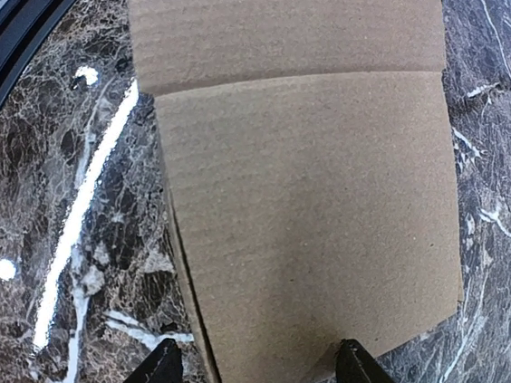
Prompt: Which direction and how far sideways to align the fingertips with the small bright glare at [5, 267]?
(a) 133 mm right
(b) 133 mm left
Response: b

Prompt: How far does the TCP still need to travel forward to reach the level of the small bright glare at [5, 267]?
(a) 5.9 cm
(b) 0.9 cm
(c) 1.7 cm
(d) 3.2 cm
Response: d

